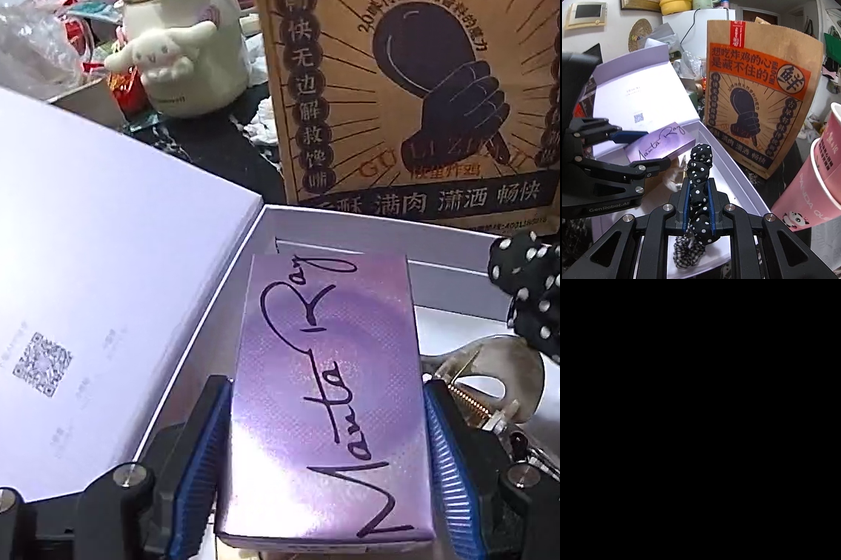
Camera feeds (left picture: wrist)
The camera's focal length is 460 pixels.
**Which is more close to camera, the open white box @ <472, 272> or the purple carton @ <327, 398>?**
The purple carton.

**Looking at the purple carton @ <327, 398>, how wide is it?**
0.048 m.

